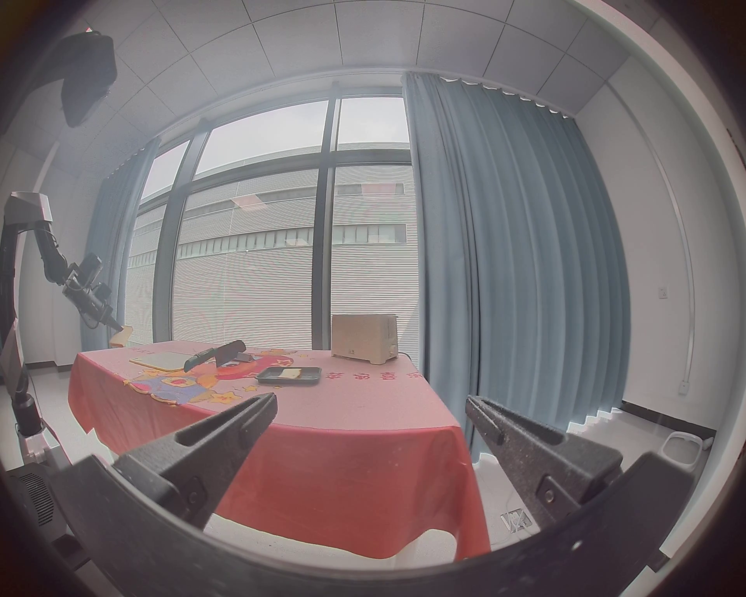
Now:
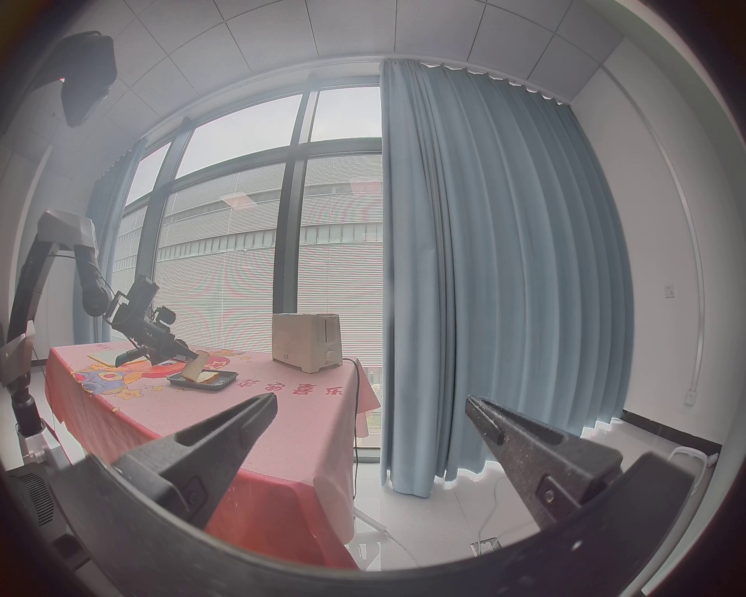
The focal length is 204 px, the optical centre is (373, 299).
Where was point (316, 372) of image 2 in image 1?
[383, 364]
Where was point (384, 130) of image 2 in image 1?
[412, 140]
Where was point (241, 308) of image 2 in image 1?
[274, 307]
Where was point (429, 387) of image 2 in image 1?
[460, 374]
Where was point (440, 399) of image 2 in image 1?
[469, 385]
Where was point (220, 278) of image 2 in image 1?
[249, 279]
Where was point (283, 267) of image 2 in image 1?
[320, 269]
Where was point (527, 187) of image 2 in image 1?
[537, 198]
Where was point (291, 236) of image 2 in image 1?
[326, 237]
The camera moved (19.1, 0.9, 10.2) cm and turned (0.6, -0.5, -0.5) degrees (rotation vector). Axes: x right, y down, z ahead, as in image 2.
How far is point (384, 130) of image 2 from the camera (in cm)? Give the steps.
Same point in image 1: (412, 140)
Lens distortion: too large to triangulate
Depth by eye ≈ 95.5 cm
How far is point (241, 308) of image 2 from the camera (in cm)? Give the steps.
Same point in image 1: (274, 307)
Lens distortion: too large to triangulate
Depth by eye ≈ 114.6 cm
